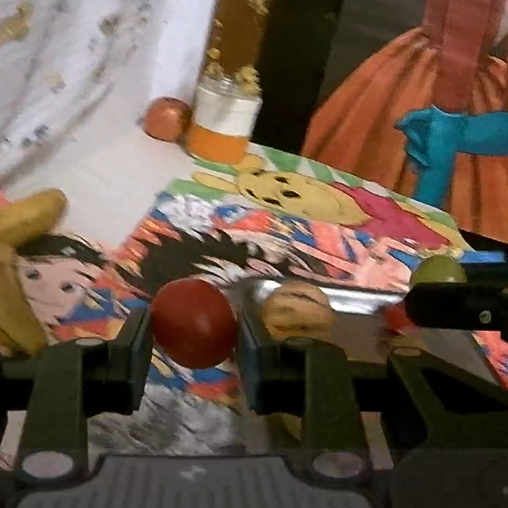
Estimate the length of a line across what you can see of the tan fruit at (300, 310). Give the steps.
True span ≈ 4.7 cm
Edges: (260, 310), (333, 311)
Apparent span = √((333 − 260)² + (311 − 310)²) = 73 px
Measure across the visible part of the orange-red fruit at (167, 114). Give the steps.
True span ≈ 6.1 cm
Edges: (159, 140), (173, 98)
Apparent span = √((173 − 159)² + (140 − 98)²) = 44 px
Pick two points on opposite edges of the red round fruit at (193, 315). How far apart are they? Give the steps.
True span ≈ 2.8 cm
Edges: (192, 278), (195, 369)
Apparent span = √((195 − 192)² + (369 − 278)²) = 91 px
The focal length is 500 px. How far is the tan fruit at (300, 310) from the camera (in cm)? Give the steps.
Depth = focal length × true span ÷ apparent span = 500 × 4.7 ÷ 73 = 32.2 cm
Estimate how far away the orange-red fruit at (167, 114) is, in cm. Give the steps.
Depth = focal length × true span ÷ apparent span = 500 × 6.1 ÷ 44 = 69.3 cm
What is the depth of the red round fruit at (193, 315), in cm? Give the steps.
Depth = focal length × true span ÷ apparent span = 500 × 2.8 ÷ 91 = 15.4 cm
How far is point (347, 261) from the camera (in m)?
0.45
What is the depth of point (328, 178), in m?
0.68
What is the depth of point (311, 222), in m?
0.49
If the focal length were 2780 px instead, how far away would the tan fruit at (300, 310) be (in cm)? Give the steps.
Depth = focal length × true span ÷ apparent span = 2780 × 4.7 ÷ 73 = 179.0 cm
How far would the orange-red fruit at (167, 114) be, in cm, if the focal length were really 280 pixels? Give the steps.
Depth = focal length × true span ÷ apparent span = 280 × 6.1 ÷ 44 = 38.8 cm
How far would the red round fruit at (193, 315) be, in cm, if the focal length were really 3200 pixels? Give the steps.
Depth = focal length × true span ÷ apparent span = 3200 × 2.8 ÷ 91 = 98.5 cm
